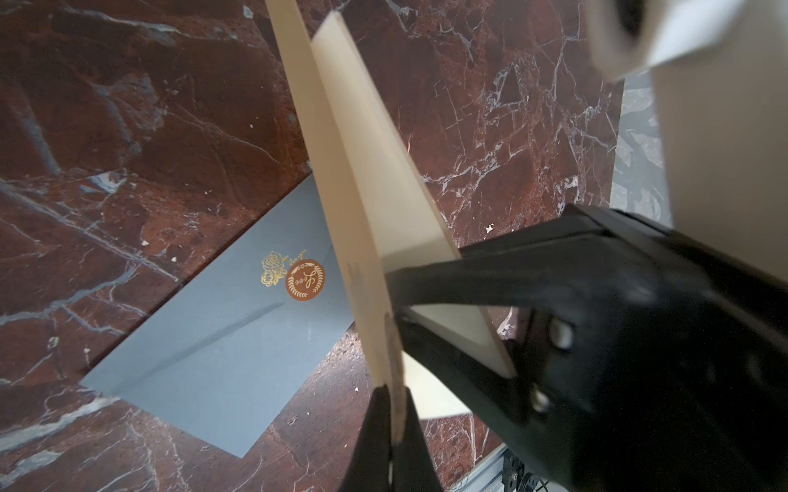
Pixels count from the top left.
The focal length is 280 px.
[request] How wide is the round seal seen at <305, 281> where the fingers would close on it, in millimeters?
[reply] 29 millimeters
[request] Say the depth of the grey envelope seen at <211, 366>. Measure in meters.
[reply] 0.179 meters
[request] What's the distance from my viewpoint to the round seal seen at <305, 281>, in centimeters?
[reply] 20.8 centimeters
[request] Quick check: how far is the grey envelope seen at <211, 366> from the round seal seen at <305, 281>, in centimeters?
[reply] 7.6 centimeters
